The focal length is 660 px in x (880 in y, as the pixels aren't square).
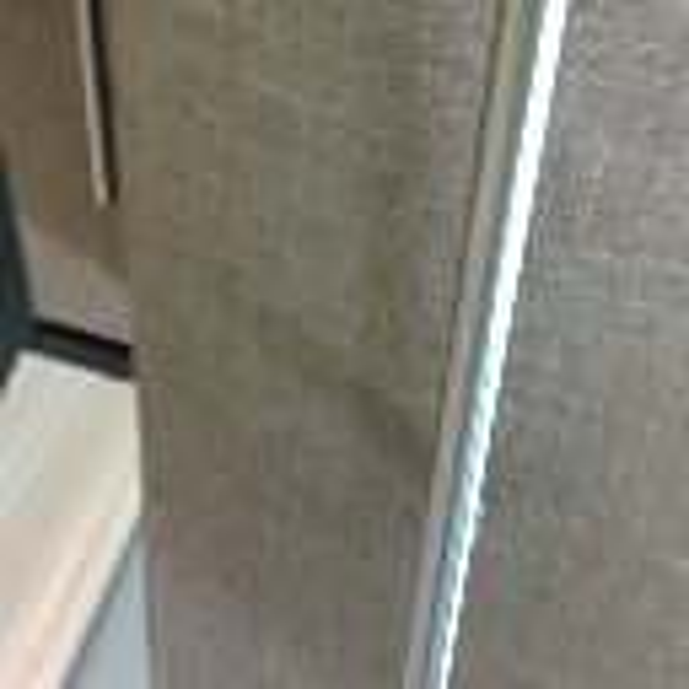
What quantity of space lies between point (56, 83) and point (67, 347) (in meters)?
0.127

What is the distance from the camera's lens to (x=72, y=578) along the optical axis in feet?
2.144

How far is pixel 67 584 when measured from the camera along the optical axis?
0.643 metres

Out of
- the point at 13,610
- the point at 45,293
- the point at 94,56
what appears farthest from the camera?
the point at 13,610

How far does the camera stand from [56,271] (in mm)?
413

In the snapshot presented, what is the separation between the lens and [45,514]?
594 millimetres

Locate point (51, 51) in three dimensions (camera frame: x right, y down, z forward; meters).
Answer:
(-0.158, -0.117, 0.360)

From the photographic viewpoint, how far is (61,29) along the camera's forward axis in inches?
13.96

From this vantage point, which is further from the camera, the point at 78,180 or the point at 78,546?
the point at 78,546

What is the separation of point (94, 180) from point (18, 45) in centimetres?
6.4

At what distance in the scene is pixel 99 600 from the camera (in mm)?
715

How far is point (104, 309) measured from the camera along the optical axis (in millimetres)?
414

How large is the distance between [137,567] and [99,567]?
0.057 metres

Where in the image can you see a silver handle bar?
(487, 325)

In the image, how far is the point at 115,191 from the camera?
1.223 feet

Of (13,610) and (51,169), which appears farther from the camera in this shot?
(13,610)

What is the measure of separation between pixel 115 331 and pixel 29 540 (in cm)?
24.0

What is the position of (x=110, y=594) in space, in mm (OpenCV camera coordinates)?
(-255, 205, 727)
